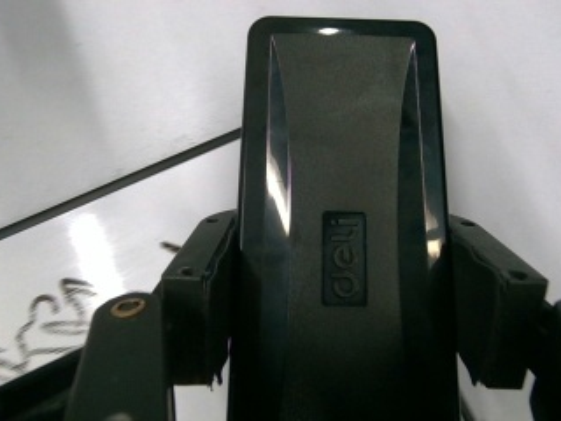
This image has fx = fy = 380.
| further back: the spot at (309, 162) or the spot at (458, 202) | The spot at (458, 202). |
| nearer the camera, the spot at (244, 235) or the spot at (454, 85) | The spot at (244, 235). |
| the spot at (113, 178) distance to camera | 4.9 in. |
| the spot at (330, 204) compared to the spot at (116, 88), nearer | The spot at (330, 204). |
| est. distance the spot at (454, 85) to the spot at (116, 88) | 4.6 in. |
